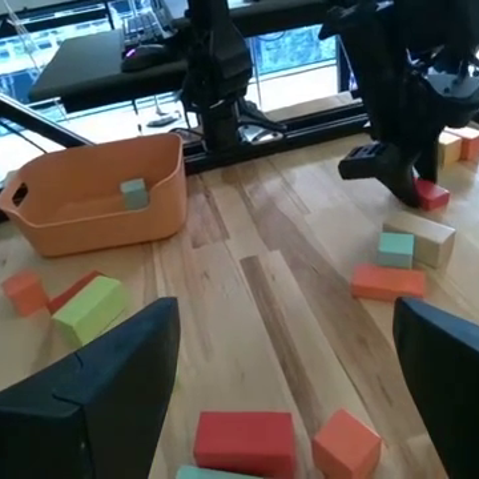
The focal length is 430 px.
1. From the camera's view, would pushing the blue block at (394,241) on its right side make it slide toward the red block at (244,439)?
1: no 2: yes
2
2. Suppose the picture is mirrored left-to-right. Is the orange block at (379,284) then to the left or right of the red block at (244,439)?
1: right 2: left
2
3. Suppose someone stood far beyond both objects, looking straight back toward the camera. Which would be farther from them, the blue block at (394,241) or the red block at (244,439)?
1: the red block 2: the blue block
1
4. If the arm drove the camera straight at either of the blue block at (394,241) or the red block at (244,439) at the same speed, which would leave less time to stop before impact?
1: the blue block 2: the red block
2
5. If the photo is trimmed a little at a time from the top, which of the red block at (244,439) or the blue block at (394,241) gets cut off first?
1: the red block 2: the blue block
2
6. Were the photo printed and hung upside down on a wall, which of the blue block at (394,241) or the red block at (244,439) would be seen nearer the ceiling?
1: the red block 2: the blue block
1
